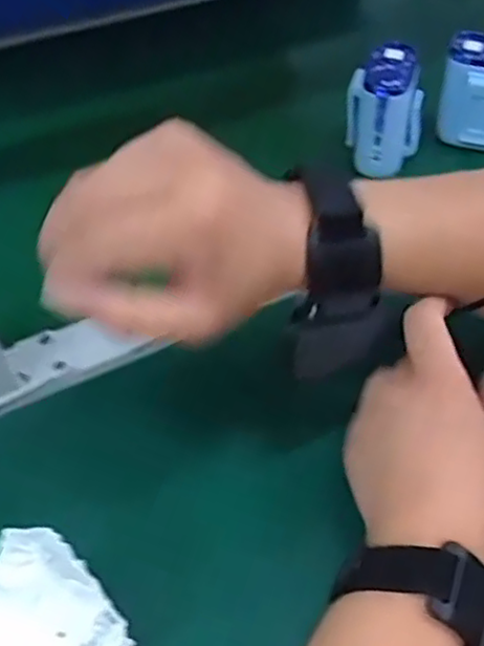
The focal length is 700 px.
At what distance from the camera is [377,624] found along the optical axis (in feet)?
0.86

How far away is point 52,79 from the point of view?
0.75 meters

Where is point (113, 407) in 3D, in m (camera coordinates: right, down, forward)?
(-0.075, 0.051, 0.423)

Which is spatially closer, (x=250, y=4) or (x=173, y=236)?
(x=173, y=236)

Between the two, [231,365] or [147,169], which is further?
[231,365]

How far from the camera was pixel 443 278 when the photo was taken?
1.127 ft

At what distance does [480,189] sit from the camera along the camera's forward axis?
1.097 ft

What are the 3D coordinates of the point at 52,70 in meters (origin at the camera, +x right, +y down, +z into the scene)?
(-0.192, -0.258, 0.747)

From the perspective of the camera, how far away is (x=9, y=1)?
73.7cm

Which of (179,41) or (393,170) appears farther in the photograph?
(179,41)

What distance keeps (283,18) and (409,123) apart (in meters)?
0.35

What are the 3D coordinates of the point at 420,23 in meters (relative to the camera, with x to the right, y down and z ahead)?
(0.226, -0.376, 0.874)

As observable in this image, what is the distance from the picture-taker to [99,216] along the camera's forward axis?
27.2cm

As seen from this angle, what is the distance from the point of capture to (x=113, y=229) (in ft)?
0.89

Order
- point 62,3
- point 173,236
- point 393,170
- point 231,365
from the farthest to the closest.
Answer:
1. point 62,3
2. point 393,170
3. point 231,365
4. point 173,236

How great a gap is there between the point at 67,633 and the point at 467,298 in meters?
0.24

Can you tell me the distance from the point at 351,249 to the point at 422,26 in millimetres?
677

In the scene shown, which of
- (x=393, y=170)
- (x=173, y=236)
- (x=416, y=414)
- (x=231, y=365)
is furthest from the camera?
(x=393, y=170)

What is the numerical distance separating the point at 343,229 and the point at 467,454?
11.3 cm

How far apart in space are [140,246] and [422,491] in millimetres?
155

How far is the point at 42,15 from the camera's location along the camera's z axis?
0.76 m

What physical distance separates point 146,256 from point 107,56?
1.781 feet

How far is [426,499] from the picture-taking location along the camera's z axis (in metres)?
0.29
